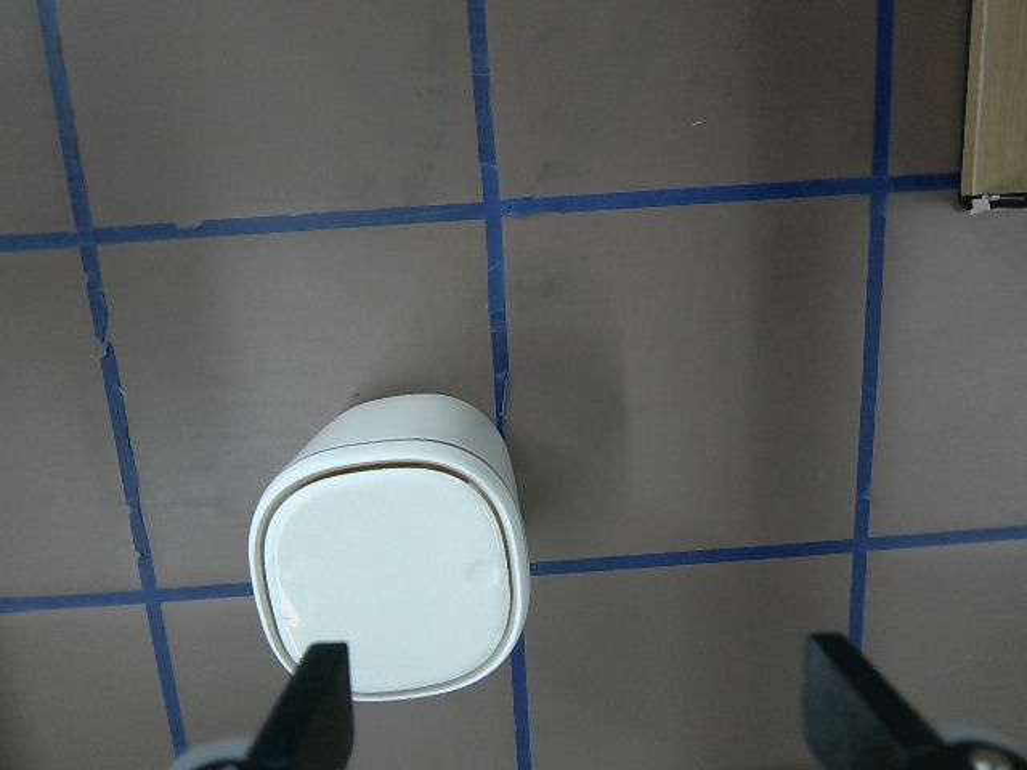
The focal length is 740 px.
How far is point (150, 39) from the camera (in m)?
0.412
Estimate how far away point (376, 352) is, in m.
0.460
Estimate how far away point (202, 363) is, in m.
0.457
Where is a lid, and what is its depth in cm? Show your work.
Location: (382, 557)
Edge pixels: (266, 594), (507, 564)
Size in the image = √((507 − 266)² + (594 − 564)²) = 243 px
Real size ≈ 11.3 cm
Distance from the camera = focal length × real size / size in the image = 740 × 11.3 / 243 = 34.4 cm
